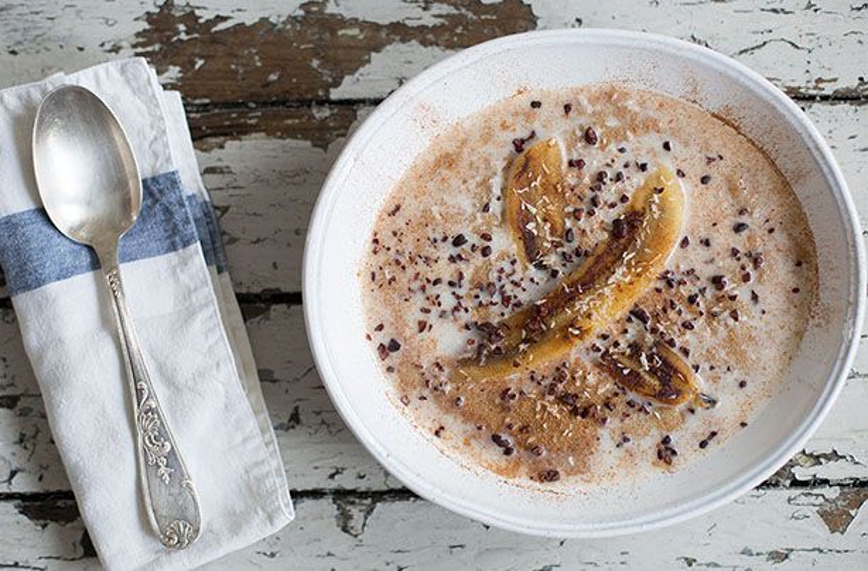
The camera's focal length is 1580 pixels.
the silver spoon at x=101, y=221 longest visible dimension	20 cm
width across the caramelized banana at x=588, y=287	3 cm
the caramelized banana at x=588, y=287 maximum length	12 cm
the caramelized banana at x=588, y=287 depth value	68 cm
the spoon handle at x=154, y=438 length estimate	13 cm
